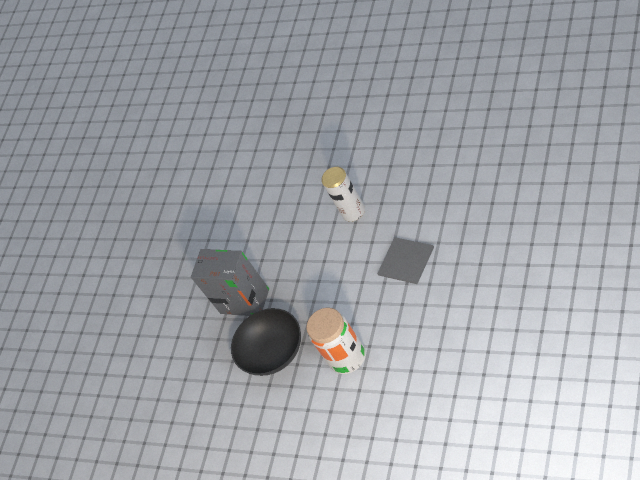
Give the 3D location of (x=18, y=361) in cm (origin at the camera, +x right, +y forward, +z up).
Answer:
(-66.3, 287.4, -26.7)

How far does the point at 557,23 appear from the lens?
286.6 cm

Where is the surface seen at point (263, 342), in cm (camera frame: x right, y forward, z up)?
(-11.5, 266.8, -20.9)

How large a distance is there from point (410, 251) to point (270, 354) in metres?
0.35

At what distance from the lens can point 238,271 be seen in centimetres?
261.7

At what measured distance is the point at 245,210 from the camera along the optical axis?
113.55 inches

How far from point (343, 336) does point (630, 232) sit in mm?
588

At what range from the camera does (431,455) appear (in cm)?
240.4

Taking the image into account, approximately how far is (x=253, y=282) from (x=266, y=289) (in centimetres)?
6.1

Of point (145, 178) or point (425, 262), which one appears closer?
point (425, 262)

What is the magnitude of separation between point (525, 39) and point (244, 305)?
85.7 cm

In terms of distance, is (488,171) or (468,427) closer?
(468,427)

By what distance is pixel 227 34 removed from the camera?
10.549 ft

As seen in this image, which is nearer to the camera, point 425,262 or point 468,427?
point 468,427

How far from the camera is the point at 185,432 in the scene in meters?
2.62

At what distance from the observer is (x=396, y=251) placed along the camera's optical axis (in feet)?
8.77

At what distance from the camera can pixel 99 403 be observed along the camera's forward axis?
2734mm
